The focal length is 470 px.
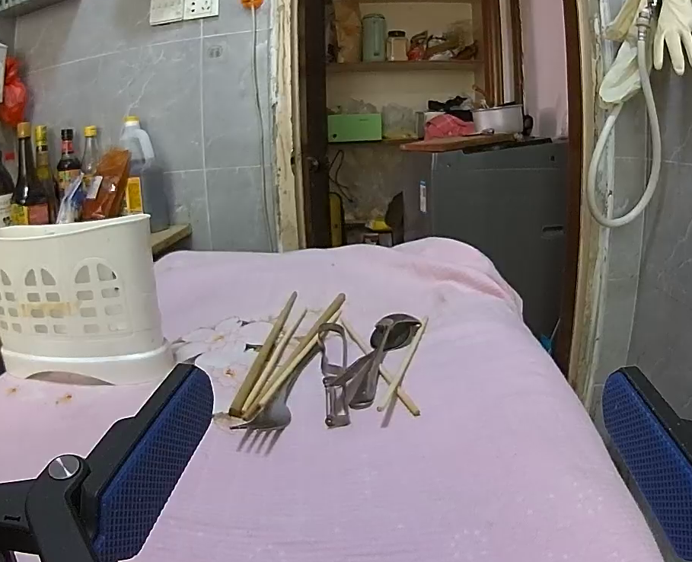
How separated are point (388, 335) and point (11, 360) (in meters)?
0.358

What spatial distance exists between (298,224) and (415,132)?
1.294 metres

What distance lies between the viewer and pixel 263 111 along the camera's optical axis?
95.3cm

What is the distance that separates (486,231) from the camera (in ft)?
4.512

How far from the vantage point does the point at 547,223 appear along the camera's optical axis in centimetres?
137.4

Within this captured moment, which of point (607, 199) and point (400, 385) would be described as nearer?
point (400, 385)

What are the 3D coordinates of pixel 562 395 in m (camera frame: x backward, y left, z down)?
(-0.299, -0.149, 0.084)

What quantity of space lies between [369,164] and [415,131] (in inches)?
11.41

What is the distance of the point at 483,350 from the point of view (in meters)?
0.373

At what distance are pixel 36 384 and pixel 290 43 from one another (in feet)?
2.809

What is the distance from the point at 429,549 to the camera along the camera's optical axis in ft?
0.622

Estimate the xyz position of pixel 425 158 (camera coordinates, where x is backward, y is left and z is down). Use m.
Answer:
(-1.381, -0.241, -0.374)

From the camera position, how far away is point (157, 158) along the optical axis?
986 millimetres

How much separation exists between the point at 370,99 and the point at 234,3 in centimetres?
138.9

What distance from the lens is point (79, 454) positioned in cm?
25.9

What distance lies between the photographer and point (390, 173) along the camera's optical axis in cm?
227.7

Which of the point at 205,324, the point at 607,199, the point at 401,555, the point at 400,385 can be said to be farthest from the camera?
the point at 607,199

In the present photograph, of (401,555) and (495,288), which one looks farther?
(495,288)

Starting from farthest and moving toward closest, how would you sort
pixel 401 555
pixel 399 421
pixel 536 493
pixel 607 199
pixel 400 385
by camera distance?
pixel 607 199 → pixel 400 385 → pixel 399 421 → pixel 536 493 → pixel 401 555

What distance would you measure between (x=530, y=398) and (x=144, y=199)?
86.9 centimetres

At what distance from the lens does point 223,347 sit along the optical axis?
41.5 centimetres

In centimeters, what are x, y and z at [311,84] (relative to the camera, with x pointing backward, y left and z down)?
(-167.4, 14.4, -74.0)

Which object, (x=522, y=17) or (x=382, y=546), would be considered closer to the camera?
(x=382, y=546)
